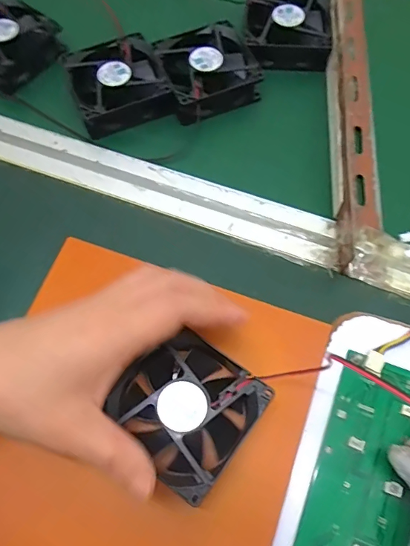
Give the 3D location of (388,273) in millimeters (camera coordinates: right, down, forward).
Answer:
(139, 1, 333)

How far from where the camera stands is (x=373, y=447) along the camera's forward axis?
0.873ft

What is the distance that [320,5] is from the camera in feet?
1.44

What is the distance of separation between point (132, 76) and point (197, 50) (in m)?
0.06

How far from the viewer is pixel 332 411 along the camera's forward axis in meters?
0.28

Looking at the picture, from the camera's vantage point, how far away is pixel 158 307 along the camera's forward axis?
0.23 m

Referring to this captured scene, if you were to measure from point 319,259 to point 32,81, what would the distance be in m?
0.32

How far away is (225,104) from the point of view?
0.40 meters

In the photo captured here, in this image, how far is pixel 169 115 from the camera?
40.0 centimetres

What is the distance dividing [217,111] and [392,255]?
0.20m

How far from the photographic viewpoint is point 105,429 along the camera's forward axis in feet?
0.67

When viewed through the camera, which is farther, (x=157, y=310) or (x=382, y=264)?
(x=382, y=264)

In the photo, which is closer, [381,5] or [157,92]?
[157,92]

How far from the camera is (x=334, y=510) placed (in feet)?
0.83

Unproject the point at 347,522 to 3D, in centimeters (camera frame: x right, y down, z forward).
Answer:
(8.5, 14.9, 24.9)

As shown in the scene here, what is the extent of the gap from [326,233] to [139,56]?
23.7 centimetres

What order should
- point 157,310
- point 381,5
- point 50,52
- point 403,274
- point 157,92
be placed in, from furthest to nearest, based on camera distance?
point 381,5 → point 50,52 → point 157,92 → point 403,274 → point 157,310

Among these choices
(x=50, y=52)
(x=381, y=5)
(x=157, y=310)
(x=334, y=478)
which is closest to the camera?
(x=157, y=310)

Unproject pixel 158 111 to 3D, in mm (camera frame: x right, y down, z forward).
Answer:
(-42, -144, 398)

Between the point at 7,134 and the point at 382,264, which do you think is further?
the point at 7,134

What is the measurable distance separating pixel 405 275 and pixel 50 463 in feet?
0.95

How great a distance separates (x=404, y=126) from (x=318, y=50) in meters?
0.19

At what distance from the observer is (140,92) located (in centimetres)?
38.8
